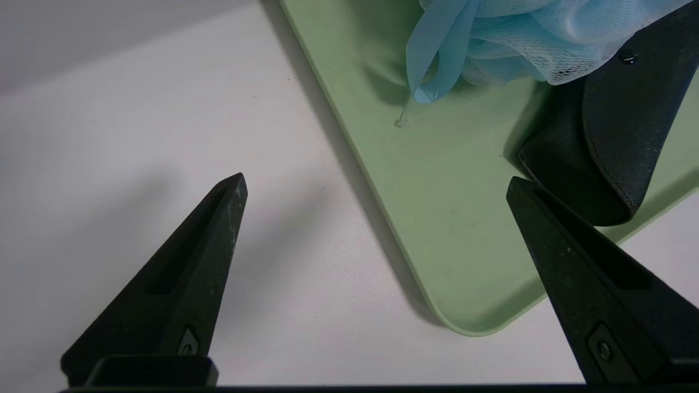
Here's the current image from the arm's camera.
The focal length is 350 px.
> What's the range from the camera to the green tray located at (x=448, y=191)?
210mm
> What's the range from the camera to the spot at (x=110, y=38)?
172mm
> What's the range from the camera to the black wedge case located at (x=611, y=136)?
200mm
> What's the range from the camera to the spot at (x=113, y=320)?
68mm
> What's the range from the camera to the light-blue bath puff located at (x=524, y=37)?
155mm
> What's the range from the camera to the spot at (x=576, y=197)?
213mm
